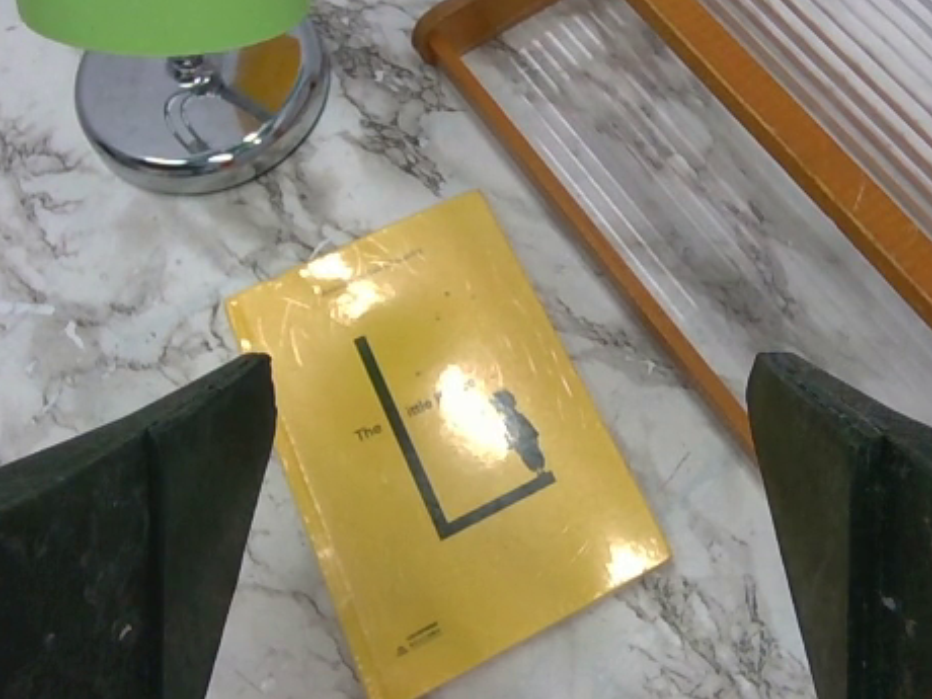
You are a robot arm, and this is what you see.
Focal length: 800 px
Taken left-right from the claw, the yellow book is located 31 mm left.
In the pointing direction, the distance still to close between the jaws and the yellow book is 77 mm.
